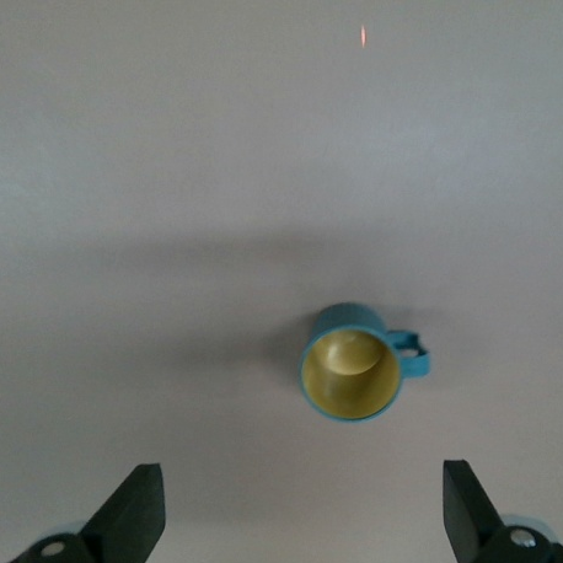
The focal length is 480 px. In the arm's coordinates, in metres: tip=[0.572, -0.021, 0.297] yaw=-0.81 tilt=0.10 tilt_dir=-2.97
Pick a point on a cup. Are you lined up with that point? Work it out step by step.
Cup: at (350, 369)
Where the gripper would land: (337, 297)
Gap right in the picture ~ 0.012 m
Gap up in the picture ~ -0.071 m
Picture right, in the arm's axes = (cos(yaw), sin(yaw)) = (cos(-0.81), sin(-0.81)) = (0.689, -0.724)
Picture up, in the arm's axes = (-sin(yaw), cos(yaw)) = (0.724, 0.689)
Move = gap right * picture right + gap up * picture up = 0.012 * (0.689, -0.724) + (-0.071) * (0.724, 0.689) = (-0.043, -0.058) m
New position = tip + move = (0.572, -0.021) + (-0.043, -0.058) = (0.529, -0.079) m
Length of the move = sqrt((-0.043)**2 + (-0.058)**2) = 0.072 m
Lined up (within 0.02 m)? 0.072 >= 0.02, so no
